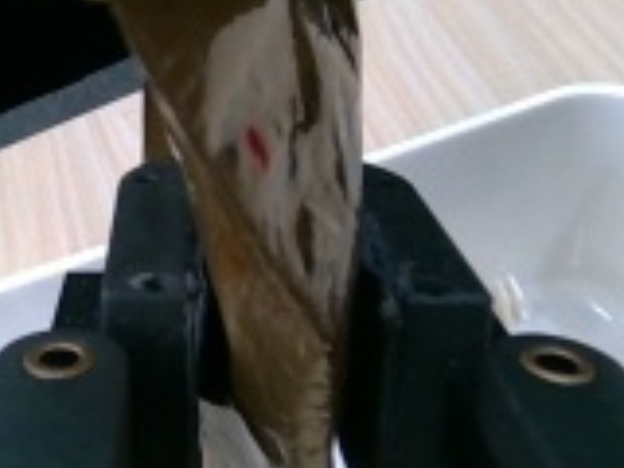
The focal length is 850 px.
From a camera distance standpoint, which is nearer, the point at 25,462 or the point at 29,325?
the point at 25,462

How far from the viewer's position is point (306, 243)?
73 millimetres

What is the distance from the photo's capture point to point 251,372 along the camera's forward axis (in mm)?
78

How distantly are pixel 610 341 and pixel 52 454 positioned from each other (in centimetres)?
25.4

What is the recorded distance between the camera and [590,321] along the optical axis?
0.292m

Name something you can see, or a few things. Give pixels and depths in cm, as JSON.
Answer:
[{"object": "packet", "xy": [267, 185], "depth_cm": 6.9}]

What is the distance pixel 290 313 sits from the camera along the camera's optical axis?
0.242 ft

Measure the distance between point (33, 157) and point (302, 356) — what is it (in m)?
0.350

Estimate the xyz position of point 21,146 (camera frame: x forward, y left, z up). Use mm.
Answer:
(401, 144, 43)

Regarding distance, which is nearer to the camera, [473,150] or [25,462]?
[25,462]

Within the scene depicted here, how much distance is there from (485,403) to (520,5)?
0.342 m

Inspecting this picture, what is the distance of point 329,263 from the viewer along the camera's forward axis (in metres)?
0.075

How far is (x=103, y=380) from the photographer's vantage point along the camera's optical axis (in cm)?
6.8

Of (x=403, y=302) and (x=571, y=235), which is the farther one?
(x=571, y=235)

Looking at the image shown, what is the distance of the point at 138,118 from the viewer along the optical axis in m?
0.395

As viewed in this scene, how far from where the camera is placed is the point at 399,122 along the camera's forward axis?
0.362m

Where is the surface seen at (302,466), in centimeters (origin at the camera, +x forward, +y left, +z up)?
(8.2, 0.1, -2.2)
